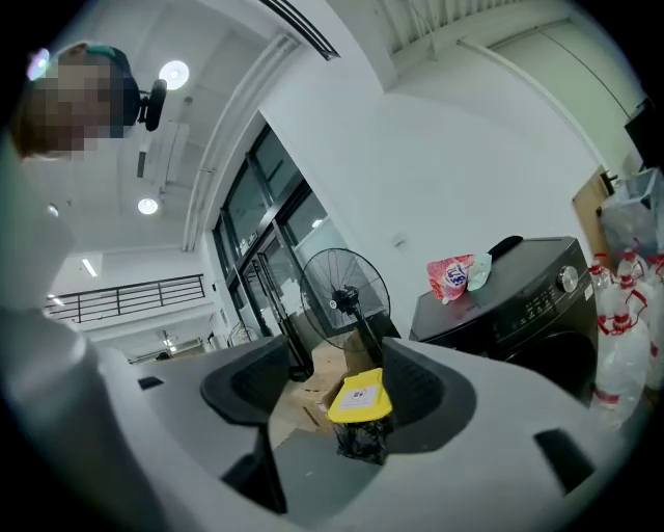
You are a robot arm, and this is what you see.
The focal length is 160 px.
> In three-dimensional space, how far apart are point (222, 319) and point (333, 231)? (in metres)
3.66
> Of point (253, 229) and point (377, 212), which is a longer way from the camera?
point (253, 229)
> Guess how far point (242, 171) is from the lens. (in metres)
3.08
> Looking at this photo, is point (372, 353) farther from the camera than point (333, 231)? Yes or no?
No.
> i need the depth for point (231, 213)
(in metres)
3.48
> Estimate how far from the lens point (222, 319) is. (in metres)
3.35
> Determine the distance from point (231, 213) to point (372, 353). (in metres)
4.23
